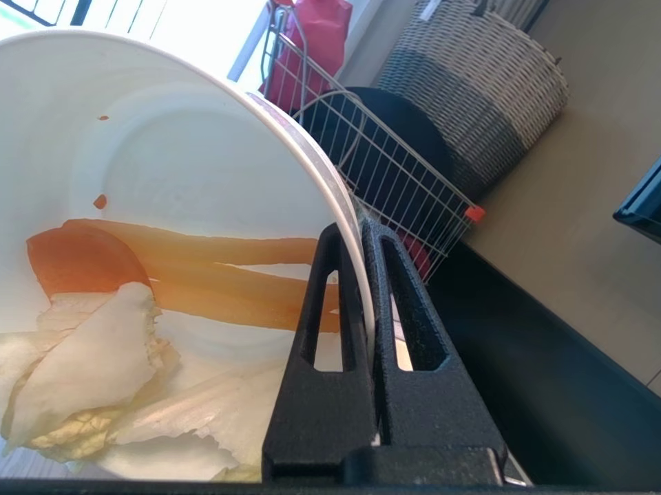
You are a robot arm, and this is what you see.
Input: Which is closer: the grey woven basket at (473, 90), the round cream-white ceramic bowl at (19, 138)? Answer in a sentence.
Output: In the depth comparison of the grey woven basket at (473, 90) and the round cream-white ceramic bowl at (19, 138), the closer one is the round cream-white ceramic bowl.
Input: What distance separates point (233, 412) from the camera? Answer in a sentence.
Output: The camera is separated from point (233, 412) by 144 mm.
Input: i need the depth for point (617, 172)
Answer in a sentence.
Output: From the look of it, point (617, 172) is 787 mm from the camera.
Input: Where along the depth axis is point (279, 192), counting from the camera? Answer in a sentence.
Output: The range from the camera to point (279, 192) is 139 mm.
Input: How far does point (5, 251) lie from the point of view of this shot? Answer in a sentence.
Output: Point (5, 251) is at a depth of 130 mm.
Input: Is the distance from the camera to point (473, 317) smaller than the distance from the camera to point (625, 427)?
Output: no
